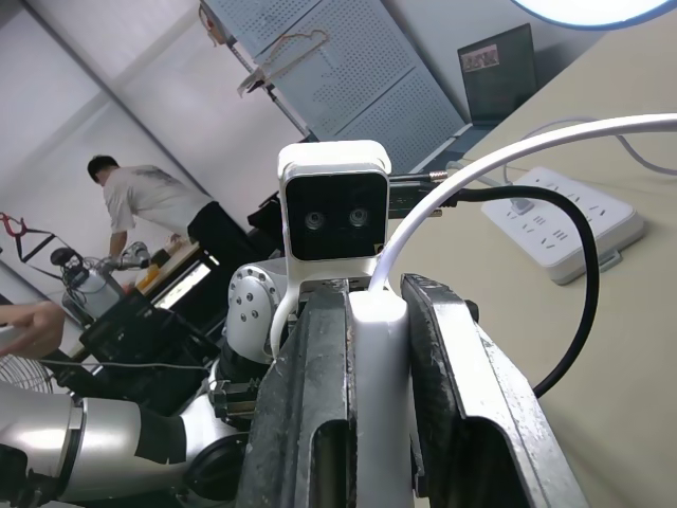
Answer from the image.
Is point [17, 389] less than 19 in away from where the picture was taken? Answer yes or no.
yes
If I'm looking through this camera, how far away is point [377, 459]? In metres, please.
Along the camera's viewing axis, point [377, 459] is 0.08 m out.
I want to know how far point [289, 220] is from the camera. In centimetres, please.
Point [289, 220] lies at roughly 16 cm from the camera.
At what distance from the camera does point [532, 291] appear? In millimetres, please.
The estimated depth of point [532, 291] from the camera is 389 mm.
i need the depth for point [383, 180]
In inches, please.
Looking through the camera, point [383, 180] is about 6 in away.
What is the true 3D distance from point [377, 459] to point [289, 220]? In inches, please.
The vector from point [377, 459] to point [289, 220] has a length of 4 in.
